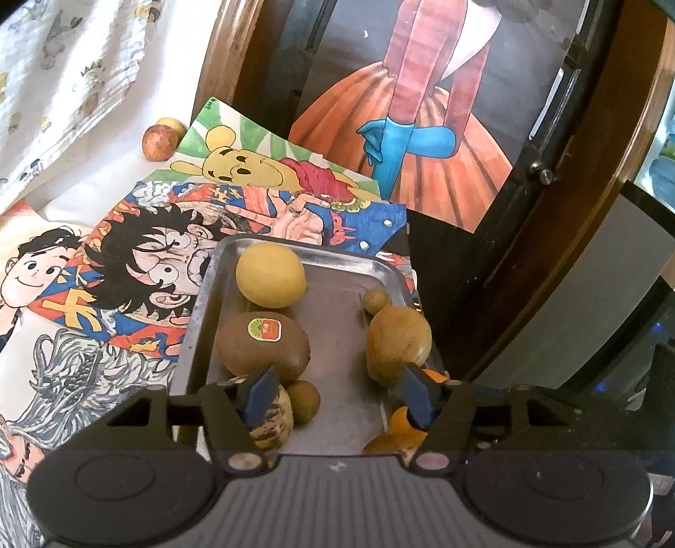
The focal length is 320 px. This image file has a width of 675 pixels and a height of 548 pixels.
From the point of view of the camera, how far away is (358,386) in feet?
0.791

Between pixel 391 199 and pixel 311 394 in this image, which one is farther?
pixel 391 199

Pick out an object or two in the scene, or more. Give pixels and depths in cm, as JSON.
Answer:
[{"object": "metal tray", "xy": [336, 268], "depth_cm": 35.4}, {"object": "red apple", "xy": [156, 142], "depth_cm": 41.5}, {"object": "yellow lemon", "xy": [270, 275], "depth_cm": 25.3}, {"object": "poster", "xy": [422, 100], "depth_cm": 68.7}, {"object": "sticker", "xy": [265, 329], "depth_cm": 19.6}, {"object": "large tan fruit", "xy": [399, 343], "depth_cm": 22.9}]

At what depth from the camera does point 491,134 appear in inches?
28.57

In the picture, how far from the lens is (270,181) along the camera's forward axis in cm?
49.9

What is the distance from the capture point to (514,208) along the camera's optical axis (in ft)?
2.781

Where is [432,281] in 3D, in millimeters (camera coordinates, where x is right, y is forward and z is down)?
(313, 1023, 22)

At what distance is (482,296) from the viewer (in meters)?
0.991

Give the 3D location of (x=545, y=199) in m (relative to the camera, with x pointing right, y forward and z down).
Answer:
(0.612, 0.782, -0.227)

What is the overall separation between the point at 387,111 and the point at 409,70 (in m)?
0.125

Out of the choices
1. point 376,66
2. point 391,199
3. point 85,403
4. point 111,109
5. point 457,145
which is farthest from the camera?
point 391,199

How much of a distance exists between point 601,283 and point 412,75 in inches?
25.70

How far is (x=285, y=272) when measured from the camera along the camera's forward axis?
259 millimetres

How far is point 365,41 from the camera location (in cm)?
60.3

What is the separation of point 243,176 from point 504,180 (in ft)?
2.344

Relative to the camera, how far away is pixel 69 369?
0.156m

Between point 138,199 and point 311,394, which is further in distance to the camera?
point 138,199

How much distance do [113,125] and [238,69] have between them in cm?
23.9
